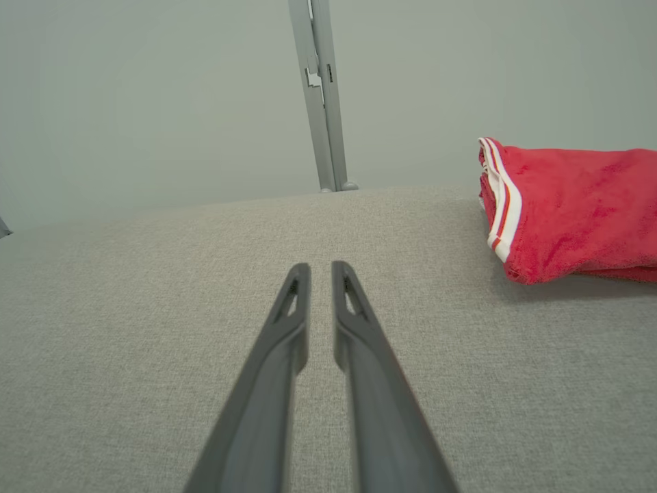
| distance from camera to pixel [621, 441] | 171 millimetres |
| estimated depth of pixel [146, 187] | 818 millimetres |
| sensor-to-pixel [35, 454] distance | 205 millimetres |
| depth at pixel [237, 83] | 685 millimetres |
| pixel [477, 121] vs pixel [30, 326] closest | pixel [30, 326] |
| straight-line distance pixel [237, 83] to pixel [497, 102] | 533 millimetres |
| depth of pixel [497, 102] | 696 millimetres |
